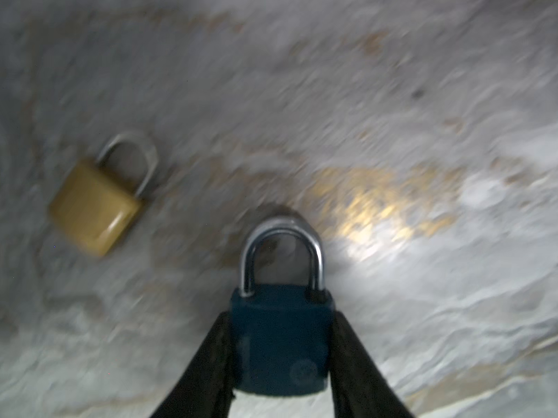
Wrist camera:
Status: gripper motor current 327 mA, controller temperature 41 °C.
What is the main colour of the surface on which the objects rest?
The surface is mainly grey.
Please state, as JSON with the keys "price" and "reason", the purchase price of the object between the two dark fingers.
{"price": null, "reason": "The purchase price cannot be determined from the photo."}
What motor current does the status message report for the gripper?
The reported gripper motor current is 327 mA.
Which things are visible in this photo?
Two padlocks, a mottled surface and the two fingers of a gripper are visible.
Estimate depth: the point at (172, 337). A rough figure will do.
10 cm
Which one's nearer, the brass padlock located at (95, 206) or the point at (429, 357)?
The brass padlock located at (95, 206)
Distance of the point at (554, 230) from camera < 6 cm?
No
